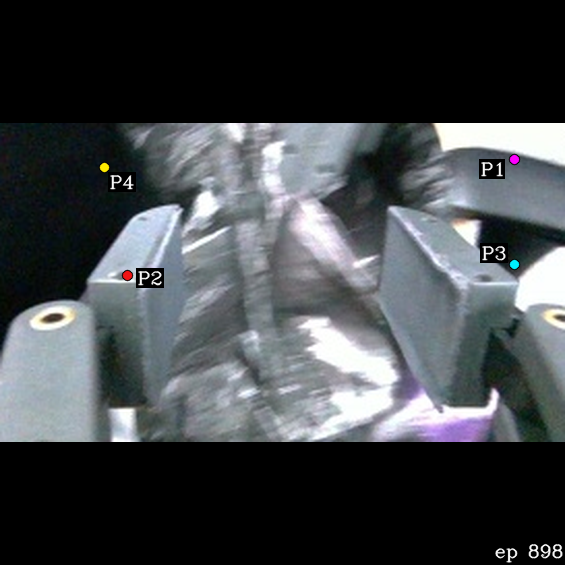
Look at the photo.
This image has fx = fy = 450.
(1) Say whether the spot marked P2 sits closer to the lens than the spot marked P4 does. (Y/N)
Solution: Y.
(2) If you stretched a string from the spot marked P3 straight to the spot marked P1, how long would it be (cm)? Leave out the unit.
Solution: 12.5
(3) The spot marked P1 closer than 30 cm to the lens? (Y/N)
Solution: N.
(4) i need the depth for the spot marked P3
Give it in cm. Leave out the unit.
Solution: 54.4
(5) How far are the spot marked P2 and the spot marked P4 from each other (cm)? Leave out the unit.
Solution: 25.6
